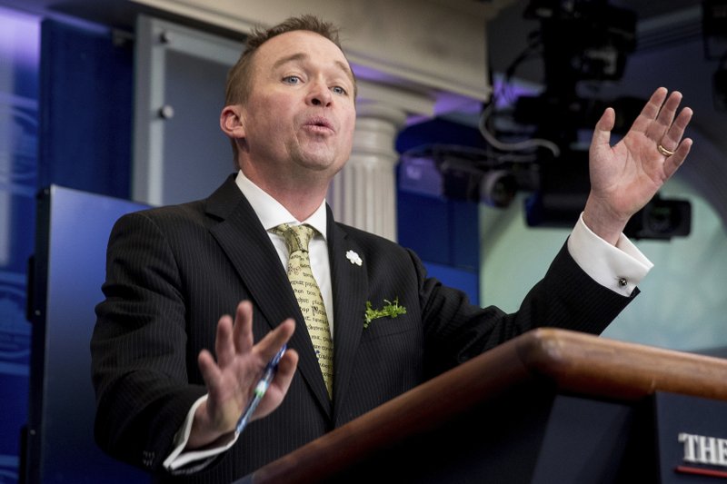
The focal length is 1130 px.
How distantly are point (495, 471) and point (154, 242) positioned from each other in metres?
0.82

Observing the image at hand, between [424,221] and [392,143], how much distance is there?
171 cm

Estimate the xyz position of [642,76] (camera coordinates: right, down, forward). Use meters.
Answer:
(1.67, -0.99, 6.77)

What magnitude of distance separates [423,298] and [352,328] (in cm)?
23

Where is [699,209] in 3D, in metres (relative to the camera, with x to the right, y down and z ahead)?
(2.04, -0.20, 6.87)

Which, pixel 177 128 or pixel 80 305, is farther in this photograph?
pixel 177 128

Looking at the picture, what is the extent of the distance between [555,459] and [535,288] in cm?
82

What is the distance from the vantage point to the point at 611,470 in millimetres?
916

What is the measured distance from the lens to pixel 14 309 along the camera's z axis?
4.00 m

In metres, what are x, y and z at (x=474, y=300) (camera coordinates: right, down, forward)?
(0.43, 0.22, 4.36)

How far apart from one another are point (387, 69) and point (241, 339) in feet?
11.8

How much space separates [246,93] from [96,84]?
2.53m

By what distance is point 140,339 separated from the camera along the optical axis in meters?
1.40

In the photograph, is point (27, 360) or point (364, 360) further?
point (27, 360)

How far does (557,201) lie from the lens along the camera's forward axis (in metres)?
5.29

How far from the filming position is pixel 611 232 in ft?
5.16

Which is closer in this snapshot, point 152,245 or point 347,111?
point 152,245

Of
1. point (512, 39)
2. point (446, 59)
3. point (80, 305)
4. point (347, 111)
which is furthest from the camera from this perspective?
point (512, 39)

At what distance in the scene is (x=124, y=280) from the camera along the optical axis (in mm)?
1544

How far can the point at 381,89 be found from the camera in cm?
466

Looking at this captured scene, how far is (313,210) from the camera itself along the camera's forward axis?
1884 millimetres

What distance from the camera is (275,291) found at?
1628 mm

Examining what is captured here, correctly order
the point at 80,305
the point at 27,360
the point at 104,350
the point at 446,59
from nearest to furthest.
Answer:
the point at 104,350, the point at 80,305, the point at 27,360, the point at 446,59
